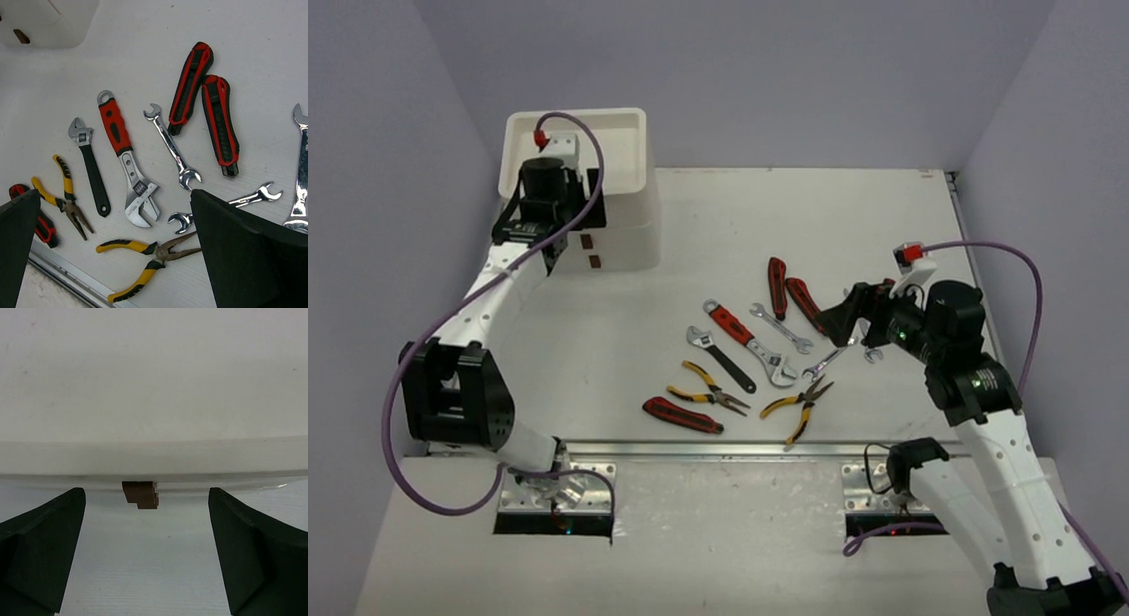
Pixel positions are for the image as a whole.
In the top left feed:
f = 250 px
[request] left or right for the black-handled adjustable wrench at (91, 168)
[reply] left
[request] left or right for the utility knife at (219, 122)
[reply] right
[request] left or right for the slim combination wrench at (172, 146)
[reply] right
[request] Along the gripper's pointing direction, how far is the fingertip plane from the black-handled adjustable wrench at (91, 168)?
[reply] 0.189 m
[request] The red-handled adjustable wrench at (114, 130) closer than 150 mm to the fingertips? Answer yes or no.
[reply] no
